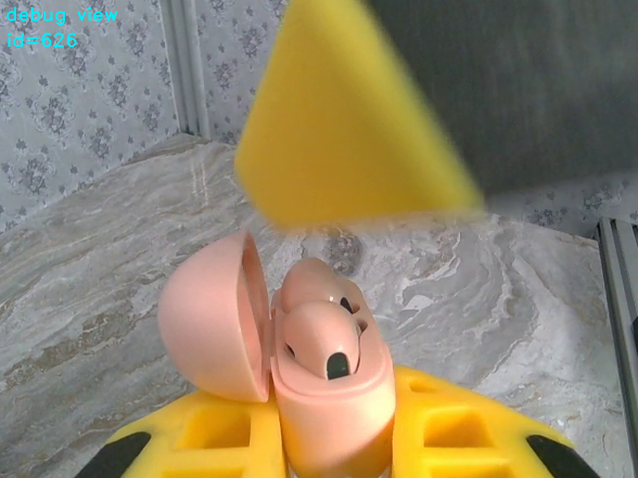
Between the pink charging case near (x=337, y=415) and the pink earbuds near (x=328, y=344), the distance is 10 mm.
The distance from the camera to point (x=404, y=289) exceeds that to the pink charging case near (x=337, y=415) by 424 mm.
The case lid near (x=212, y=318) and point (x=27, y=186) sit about 641 mm from each other.
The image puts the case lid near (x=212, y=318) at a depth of 63 mm.
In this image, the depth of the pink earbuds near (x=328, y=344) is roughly 66 mm.
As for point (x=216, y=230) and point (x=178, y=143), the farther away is point (x=178, y=143).
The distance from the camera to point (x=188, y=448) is 65 mm.
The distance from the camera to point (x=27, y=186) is 576 mm.
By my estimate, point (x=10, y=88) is 521 mm from the camera.
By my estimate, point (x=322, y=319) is 69 mm from the camera.
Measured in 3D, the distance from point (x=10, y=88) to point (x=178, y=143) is 264 mm.
